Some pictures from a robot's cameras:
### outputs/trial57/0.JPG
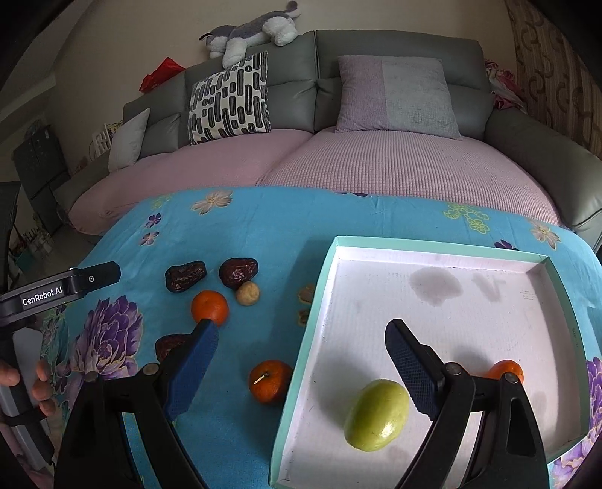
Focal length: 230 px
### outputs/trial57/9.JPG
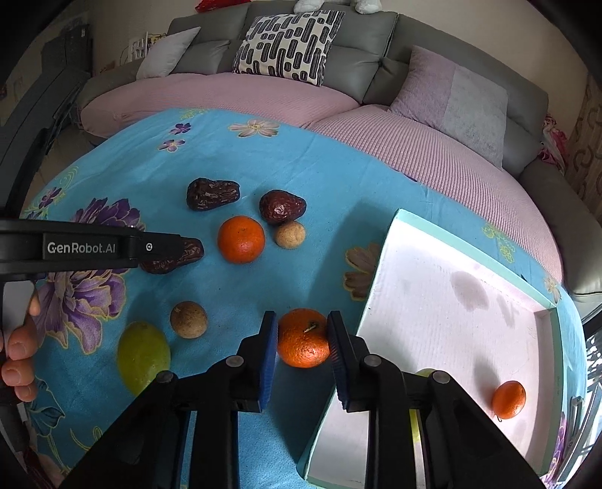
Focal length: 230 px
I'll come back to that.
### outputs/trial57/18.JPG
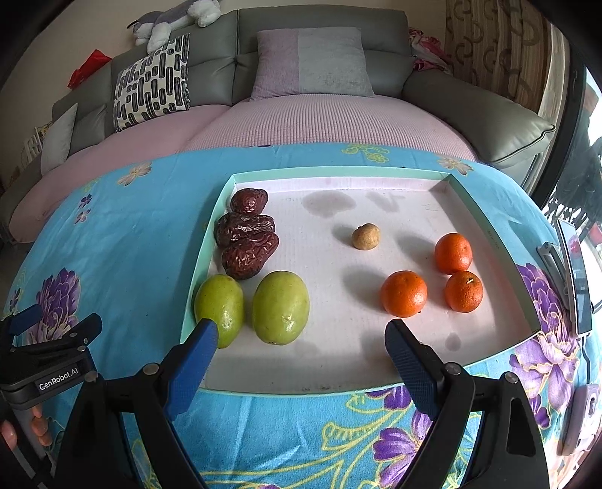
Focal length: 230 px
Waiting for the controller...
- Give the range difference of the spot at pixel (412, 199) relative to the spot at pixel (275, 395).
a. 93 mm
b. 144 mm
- b.
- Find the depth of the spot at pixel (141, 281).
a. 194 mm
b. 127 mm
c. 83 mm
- a.
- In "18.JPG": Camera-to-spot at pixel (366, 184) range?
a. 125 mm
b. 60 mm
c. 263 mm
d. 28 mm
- c.
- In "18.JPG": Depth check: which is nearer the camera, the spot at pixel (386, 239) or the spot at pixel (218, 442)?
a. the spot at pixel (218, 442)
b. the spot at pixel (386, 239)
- a.
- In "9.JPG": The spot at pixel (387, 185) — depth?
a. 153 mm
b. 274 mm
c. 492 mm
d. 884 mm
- b.
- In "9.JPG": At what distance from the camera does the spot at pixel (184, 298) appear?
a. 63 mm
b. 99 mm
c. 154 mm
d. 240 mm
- c.
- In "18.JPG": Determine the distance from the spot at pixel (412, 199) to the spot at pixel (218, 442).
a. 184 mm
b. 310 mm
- b.
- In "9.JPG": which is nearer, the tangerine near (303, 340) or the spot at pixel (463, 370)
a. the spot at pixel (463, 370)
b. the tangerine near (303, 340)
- b.
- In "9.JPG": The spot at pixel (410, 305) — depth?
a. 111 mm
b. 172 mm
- b.
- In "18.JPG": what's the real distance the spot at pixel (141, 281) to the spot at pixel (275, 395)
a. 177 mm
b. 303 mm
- a.
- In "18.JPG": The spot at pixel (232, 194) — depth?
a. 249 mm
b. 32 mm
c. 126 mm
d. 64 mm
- a.
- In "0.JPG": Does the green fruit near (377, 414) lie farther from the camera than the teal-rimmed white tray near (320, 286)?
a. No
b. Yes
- a.
